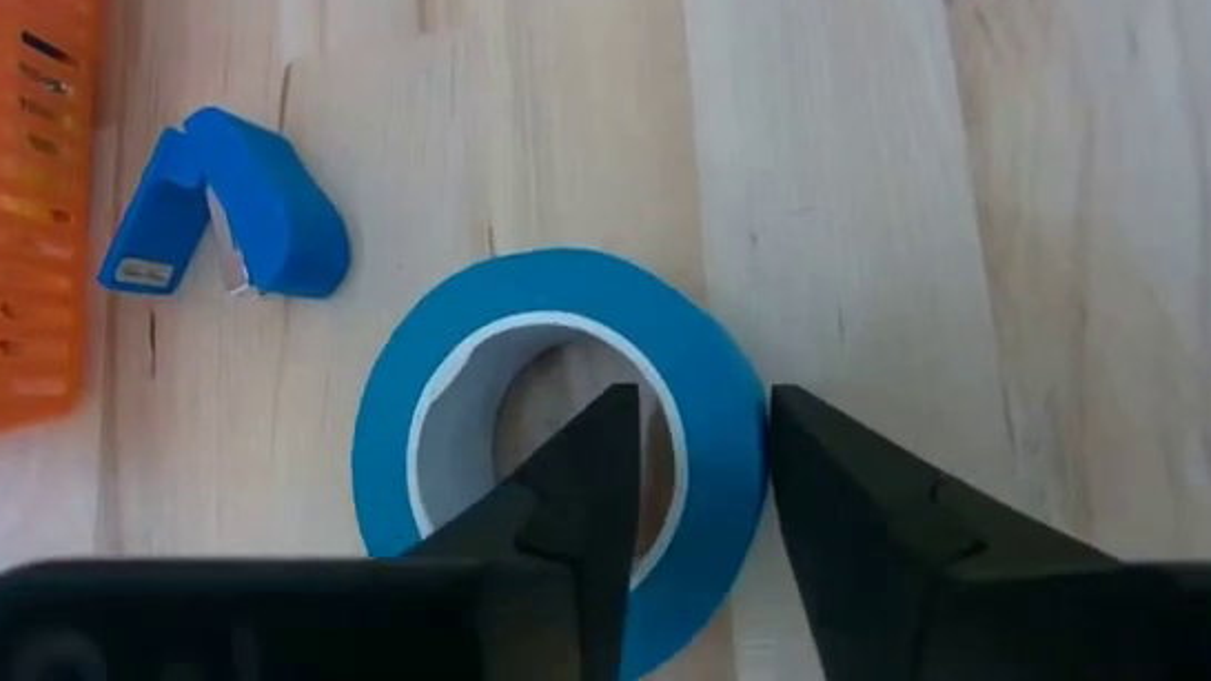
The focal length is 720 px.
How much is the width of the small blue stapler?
38mm
